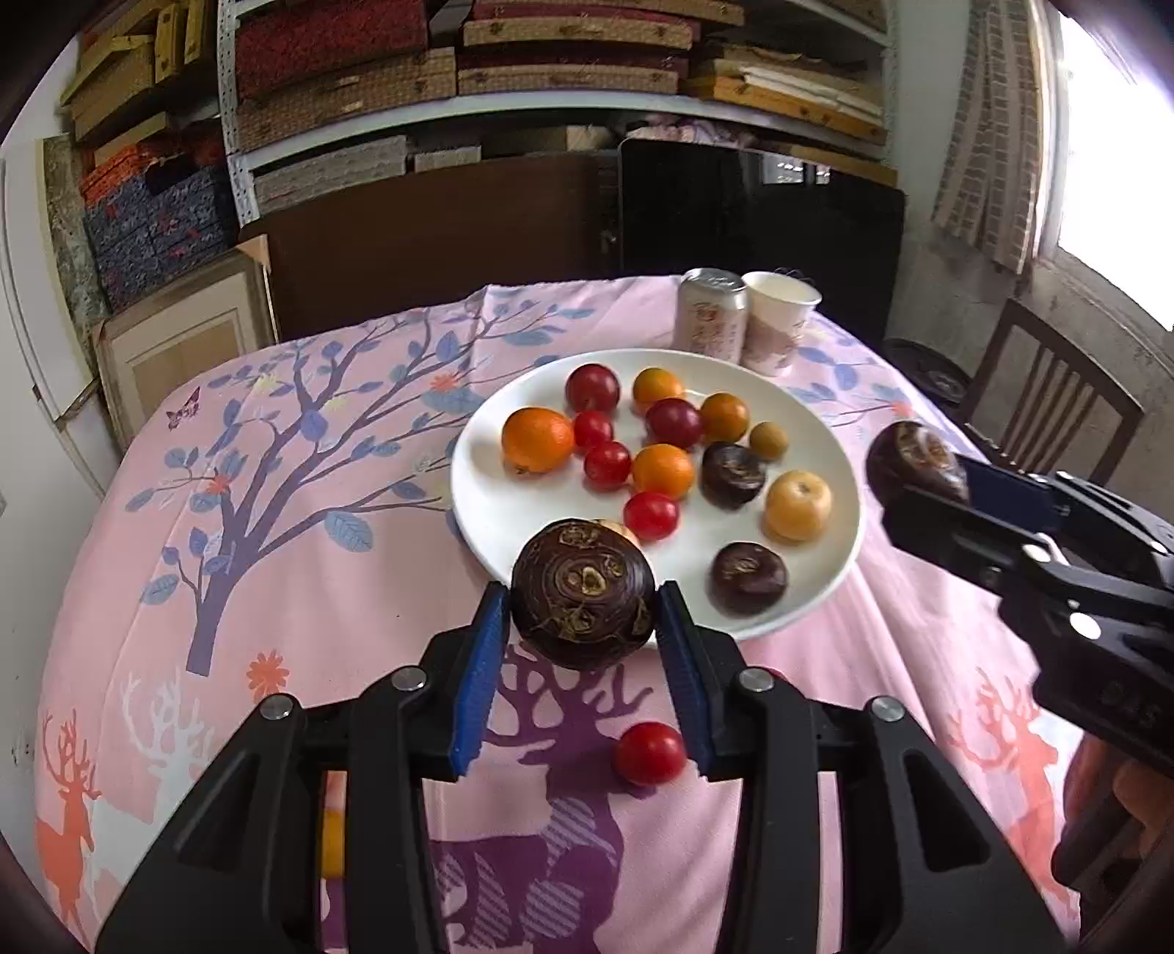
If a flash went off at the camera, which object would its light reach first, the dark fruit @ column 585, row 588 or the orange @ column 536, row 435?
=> The dark fruit
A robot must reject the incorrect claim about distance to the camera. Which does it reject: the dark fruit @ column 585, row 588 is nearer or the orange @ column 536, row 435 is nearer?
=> The orange is nearer
